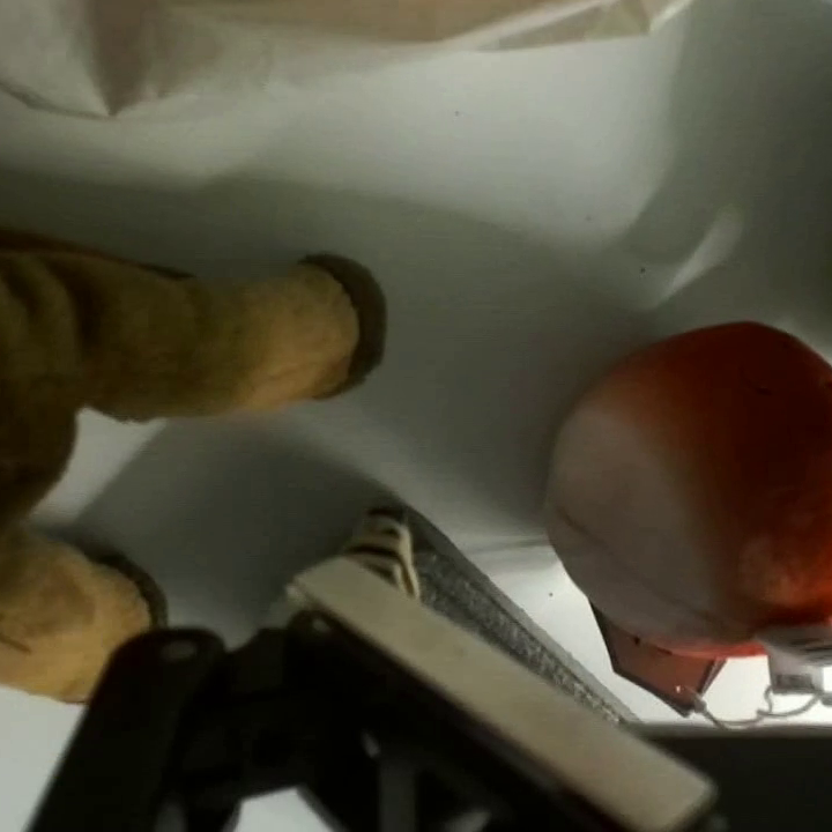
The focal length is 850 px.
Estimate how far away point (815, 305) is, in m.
0.249
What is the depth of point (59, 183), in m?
0.176
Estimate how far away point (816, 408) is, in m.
0.178
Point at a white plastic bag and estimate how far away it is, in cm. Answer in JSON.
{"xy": [89, 56], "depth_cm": 16.9}
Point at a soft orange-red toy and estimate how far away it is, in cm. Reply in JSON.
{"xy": [721, 446], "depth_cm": 17.7}
